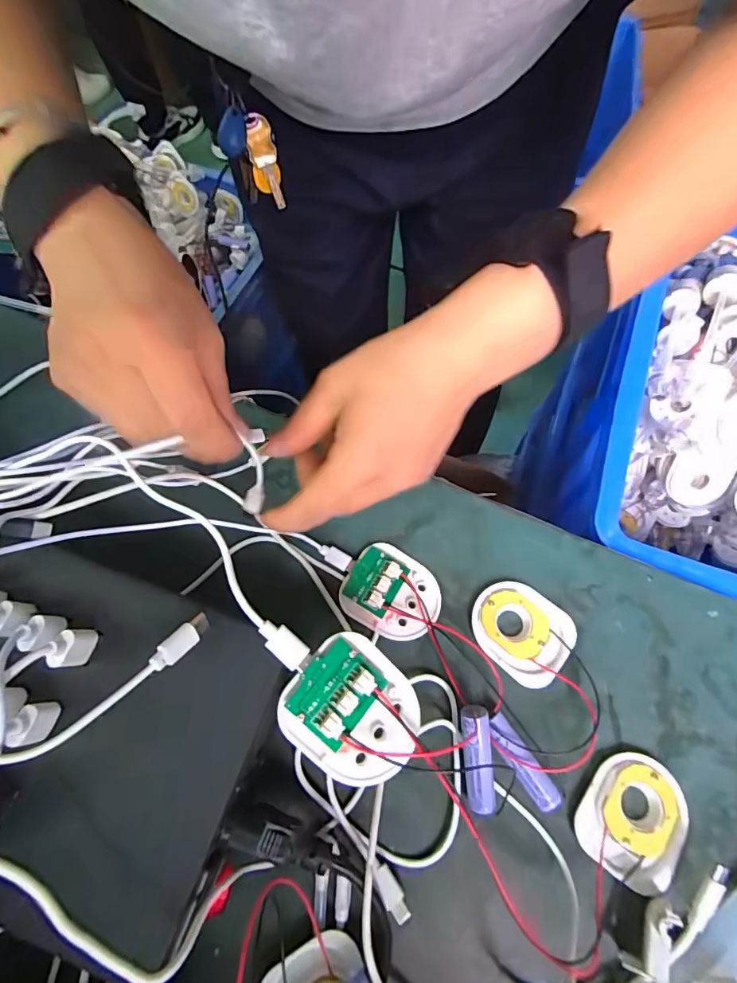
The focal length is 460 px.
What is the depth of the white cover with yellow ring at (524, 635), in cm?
27.1
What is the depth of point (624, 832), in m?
0.232
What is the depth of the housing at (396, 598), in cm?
27.4
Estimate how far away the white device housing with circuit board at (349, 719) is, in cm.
18.9
